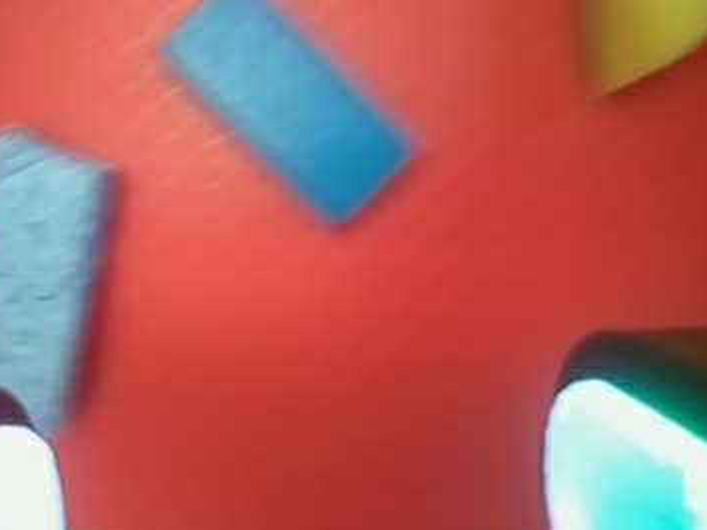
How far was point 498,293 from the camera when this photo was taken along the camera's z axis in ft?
0.579

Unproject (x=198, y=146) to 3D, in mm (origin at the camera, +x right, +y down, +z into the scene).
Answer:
(-40, -30, 164)

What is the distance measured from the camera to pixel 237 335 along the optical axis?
0.560 ft

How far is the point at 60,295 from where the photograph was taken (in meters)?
0.146

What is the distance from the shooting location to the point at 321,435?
0.577 ft

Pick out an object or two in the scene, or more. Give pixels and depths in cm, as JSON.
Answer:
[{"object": "blue sponge", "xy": [34, 273], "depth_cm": 14.4}]

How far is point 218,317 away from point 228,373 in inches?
0.58

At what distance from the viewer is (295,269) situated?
17.0 cm

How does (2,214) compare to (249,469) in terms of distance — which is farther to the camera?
(249,469)

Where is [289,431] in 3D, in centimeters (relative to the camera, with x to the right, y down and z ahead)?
(-1.7, 4.4, 17.5)

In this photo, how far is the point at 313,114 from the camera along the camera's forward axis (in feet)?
0.494

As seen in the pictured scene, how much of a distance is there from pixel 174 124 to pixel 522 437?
0.123 meters

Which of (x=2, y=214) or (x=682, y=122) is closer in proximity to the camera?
(x=2, y=214)

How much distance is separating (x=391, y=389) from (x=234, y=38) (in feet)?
0.318

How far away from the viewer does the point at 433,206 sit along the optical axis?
172 millimetres

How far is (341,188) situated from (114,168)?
0.060m

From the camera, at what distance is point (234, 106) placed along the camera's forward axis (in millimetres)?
148
